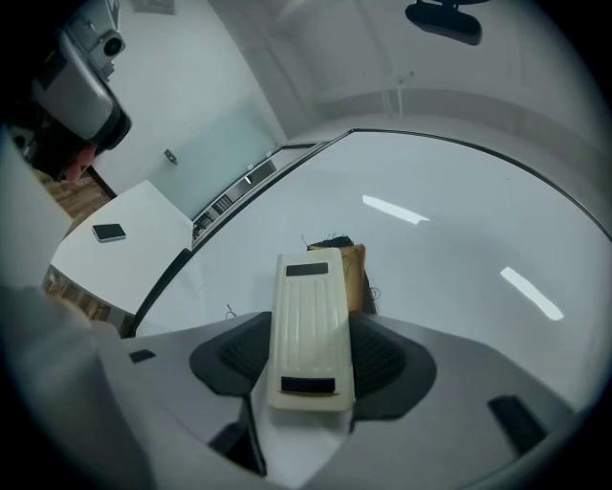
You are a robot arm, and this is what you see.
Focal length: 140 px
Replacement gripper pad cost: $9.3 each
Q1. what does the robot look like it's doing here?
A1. Probably wiping marks off a whiteboard

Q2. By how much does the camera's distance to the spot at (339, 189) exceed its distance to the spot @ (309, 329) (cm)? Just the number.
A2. 12.5

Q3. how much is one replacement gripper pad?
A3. $9.3

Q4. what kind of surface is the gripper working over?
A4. A glossy white board-like surface with a dark edge, in a room with white walls.

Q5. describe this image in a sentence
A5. A fisheye wrist view shows a gripper with a cream ridged block between its dark fingers, over a glossy white surface with a few dark scribbles.

